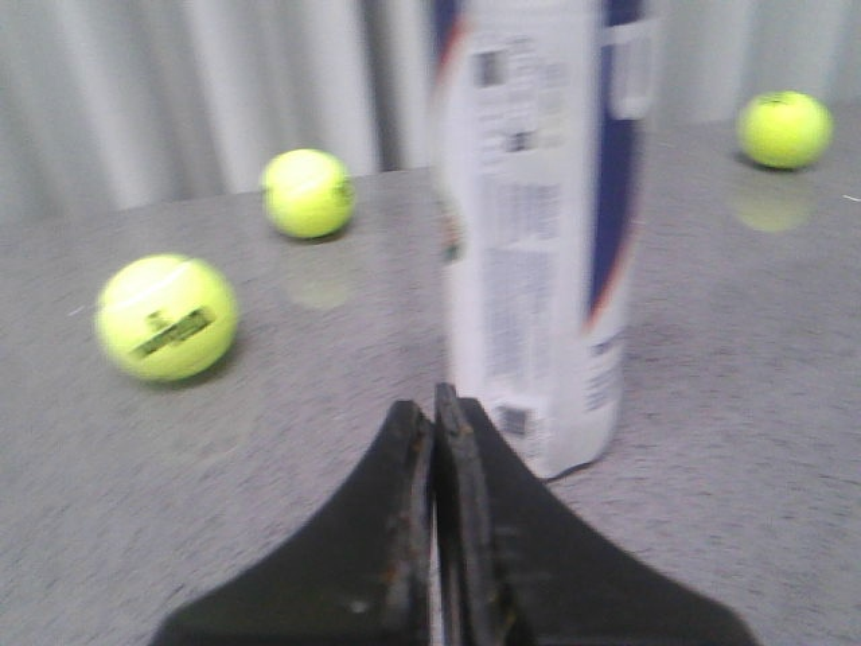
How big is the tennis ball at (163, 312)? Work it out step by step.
Actual span ≈ 6.7 cm
Endpoints: (138, 260), (194, 373)
Apparent span = √((194 - 138)² + (373 - 260)²) = 126 px
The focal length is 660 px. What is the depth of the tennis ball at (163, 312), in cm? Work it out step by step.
Depth = focal length × actual span / apparent span = 660 × 6.7 / 126 = 35.1 cm
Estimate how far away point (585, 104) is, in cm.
20.4
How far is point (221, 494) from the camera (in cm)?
29.6
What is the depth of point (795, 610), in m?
0.233
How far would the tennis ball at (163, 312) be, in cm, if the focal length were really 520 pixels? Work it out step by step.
Depth = focal length × actual span / apparent span = 520 × 6.7 / 126 = 27.7 cm
